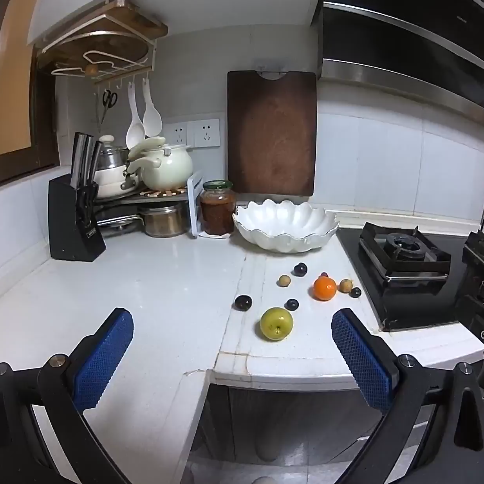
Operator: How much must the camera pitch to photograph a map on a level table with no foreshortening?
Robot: approximately 65 degrees
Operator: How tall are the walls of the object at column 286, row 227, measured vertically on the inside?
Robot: approximately 0.06m
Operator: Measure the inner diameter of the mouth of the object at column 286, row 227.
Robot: approximately 0.27m
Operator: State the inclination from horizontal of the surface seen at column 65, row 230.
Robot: approximately 89 degrees
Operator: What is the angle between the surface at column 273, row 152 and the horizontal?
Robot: approximately 89 degrees
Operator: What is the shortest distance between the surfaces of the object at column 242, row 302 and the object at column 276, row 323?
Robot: approximately 0.06m
